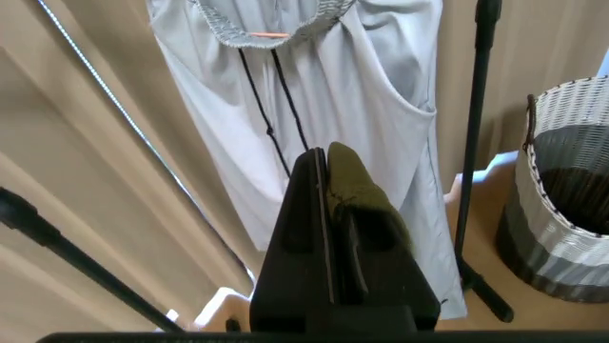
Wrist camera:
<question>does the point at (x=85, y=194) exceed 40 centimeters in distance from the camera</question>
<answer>yes</answer>
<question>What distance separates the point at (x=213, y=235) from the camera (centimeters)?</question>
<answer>89.8 centimeters</answer>
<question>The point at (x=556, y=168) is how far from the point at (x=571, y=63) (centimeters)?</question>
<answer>37.3 centimeters</answer>
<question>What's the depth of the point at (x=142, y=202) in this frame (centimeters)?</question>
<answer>81.4 centimeters</answer>
